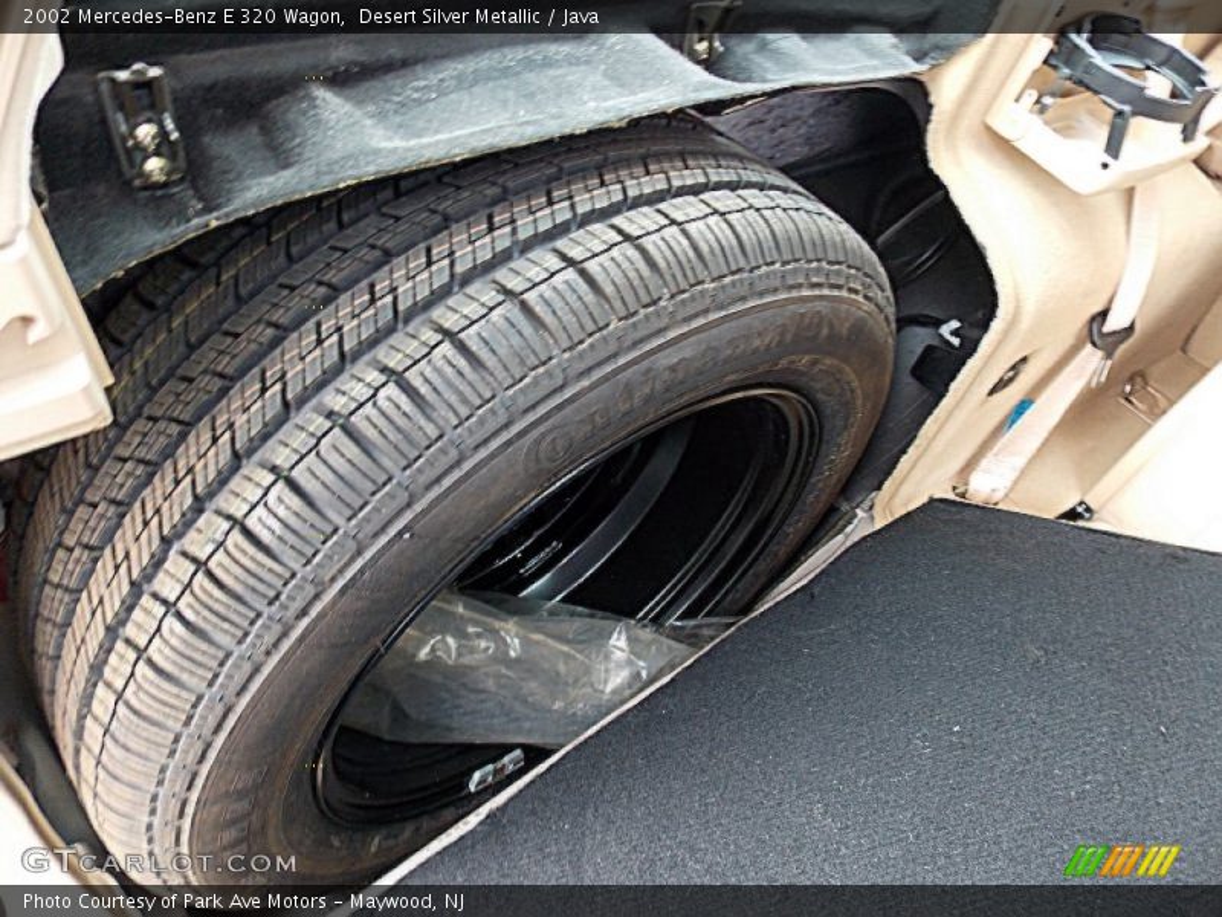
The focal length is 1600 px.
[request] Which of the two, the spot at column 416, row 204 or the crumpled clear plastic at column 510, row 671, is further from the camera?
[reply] The crumpled clear plastic at column 510, row 671.
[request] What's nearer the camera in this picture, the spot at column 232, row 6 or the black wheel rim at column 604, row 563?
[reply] The spot at column 232, row 6.
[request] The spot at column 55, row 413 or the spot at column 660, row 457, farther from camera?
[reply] The spot at column 660, row 457.
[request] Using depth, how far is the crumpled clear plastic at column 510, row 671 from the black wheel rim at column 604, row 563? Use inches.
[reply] 5.1 inches.
